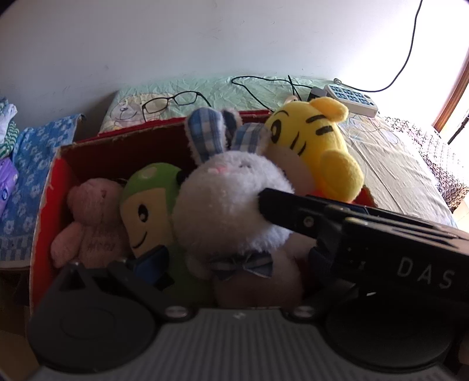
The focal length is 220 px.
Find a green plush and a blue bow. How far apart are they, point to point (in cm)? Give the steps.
Green plush: at (149, 196), depth ≈ 15.7 cm
Blue bow: at (258, 263), depth ≈ 12.5 cm
Gap in the image plane ≈ 9.0 cm
Depth gap = 15.7 - 12.5 = 3.2 cm
Total distance = √(gap in the image plane² + depth gap²) = √(9.0² + 3.2²) = 9.6 cm
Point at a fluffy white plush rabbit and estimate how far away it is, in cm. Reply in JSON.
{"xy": [232, 246], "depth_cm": 11.2}
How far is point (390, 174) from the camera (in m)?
0.40
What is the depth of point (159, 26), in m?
0.40
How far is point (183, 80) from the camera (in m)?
0.53
